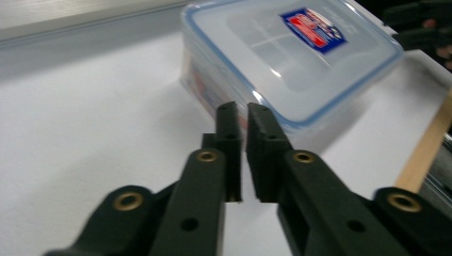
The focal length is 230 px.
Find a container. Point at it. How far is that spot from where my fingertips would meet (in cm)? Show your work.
Where the fingertips would meet: pixel (236, 118), depth ≈ 10.8 cm
Container: pixel (286, 54), depth ≈ 17.6 cm
Forward = object depth - fingertip depth = 17.6 - 10.8 = 6.8 cm
Right of the fingertips ≈ 4.1 cm
Down from the fingertips ≈ -5.1 cm
Total distance = √(forward² + right² + down²) = √(6.8² + 4.1² + (-5.1)²) = 9.4 cm
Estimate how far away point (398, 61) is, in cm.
21.8
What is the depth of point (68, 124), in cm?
16.6
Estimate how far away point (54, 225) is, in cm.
13.3
